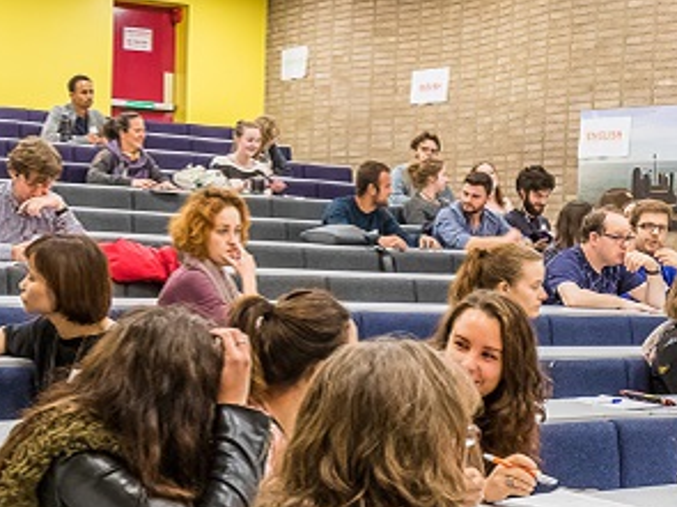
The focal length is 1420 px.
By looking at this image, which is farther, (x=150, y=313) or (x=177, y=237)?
(x=177, y=237)

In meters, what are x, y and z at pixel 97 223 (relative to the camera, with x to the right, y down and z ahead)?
(-1.39, -0.18, 8.14)

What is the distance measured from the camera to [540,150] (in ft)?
39.5

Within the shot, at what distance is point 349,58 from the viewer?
14.3 m

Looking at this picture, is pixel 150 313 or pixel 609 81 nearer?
pixel 150 313

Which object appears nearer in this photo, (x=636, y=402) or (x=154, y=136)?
(x=636, y=402)

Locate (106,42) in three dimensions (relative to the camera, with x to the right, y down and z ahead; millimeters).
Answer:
(-2409, -2192, 14772)

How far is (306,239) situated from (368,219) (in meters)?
0.39

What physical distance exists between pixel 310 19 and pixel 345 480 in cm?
1349

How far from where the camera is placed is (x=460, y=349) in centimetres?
311

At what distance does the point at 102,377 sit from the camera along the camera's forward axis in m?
2.14

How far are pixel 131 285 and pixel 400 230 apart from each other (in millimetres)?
3582

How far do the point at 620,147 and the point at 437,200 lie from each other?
2101mm

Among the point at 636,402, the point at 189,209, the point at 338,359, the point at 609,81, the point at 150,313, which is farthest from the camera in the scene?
the point at 609,81

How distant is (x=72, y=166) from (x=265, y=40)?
20.1 ft

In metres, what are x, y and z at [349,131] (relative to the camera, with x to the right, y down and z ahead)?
(0.10, -1.19, 14.22)

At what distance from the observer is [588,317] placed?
619 cm

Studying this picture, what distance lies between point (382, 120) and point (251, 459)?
11.8 m

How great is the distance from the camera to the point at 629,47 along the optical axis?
1131 centimetres

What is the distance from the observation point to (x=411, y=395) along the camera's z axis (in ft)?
5.54

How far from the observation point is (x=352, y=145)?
14154mm

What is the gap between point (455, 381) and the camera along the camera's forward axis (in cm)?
175

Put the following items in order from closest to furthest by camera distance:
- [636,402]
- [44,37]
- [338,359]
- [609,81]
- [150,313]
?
[338,359]
[150,313]
[636,402]
[609,81]
[44,37]
